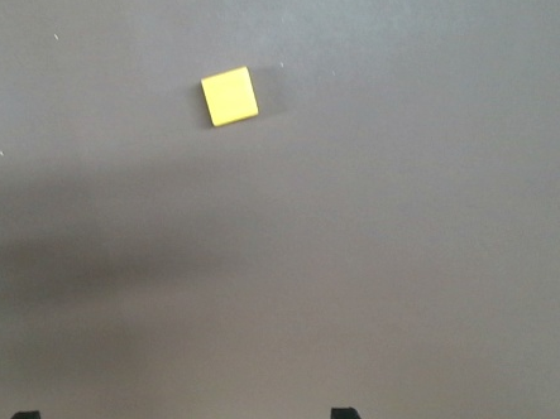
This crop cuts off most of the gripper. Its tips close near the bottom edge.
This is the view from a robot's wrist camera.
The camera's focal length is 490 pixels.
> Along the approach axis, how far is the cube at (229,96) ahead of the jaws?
approximately 0.374 m
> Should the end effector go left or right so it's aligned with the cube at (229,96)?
right
